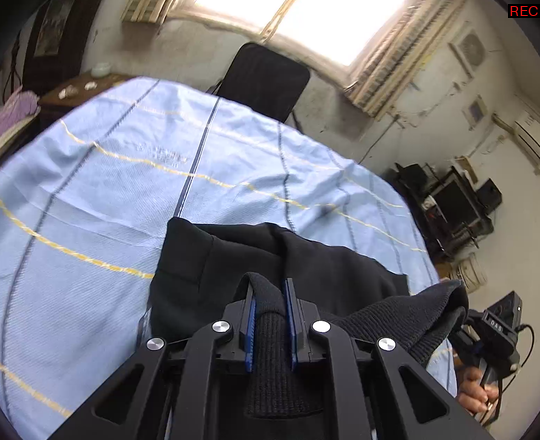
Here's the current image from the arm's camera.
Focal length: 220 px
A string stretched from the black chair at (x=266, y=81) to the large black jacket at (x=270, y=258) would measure 1121 millimeters.
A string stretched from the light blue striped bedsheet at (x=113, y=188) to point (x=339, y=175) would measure 459 millimeters.
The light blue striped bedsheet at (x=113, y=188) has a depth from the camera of 211 millimeters.
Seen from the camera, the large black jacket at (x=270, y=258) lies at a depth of 213 millimeters.
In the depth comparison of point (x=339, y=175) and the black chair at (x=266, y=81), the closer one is point (x=339, y=175).
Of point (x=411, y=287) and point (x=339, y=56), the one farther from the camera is point (x=339, y=56).
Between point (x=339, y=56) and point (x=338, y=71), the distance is 103 millimeters.
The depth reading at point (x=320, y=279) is 218 millimeters.
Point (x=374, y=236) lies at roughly 436 millimeters from the camera.
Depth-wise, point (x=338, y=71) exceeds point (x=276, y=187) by 632 millimeters.
